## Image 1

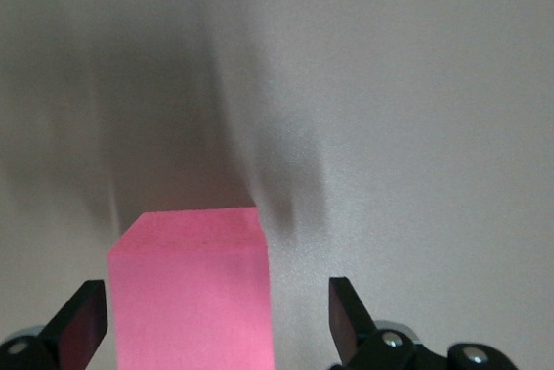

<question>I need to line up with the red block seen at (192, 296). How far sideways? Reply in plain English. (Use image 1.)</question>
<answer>Roughly 0.8 cm left for the red block seen at (192, 296).</answer>
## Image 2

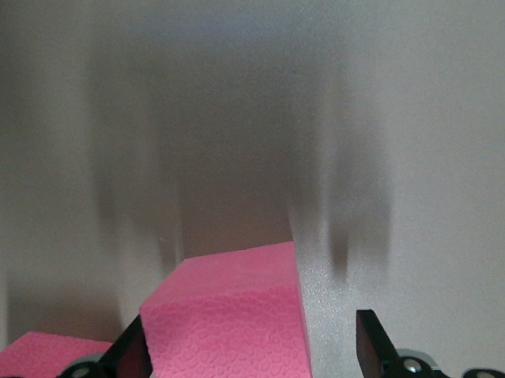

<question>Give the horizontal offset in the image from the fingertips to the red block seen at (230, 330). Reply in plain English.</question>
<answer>Probably 0.8 cm left.</answer>
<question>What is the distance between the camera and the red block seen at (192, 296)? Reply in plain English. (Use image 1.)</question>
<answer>Around 13.8 cm.</answer>
